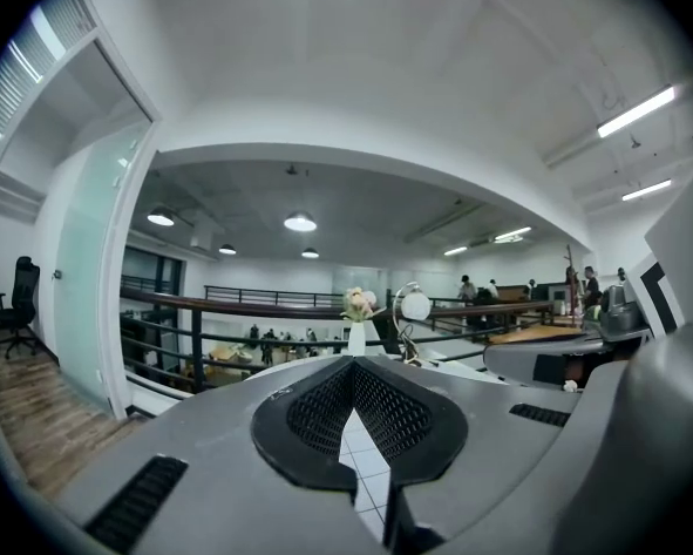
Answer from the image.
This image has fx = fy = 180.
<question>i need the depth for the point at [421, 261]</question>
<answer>The camera is 230.5 inches from the point at [421, 261].</answer>
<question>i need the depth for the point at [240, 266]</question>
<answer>The camera is 204.0 inches from the point at [240, 266].</answer>
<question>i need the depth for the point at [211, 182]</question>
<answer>The camera is 110.6 inches from the point at [211, 182].</answer>
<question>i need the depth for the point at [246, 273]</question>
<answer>The camera is 204.6 inches from the point at [246, 273].</answer>
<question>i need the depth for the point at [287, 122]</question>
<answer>The camera is 42.9 inches from the point at [287, 122].</answer>
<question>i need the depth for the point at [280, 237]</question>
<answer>The camera is 214.0 inches from the point at [280, 237].</answer>
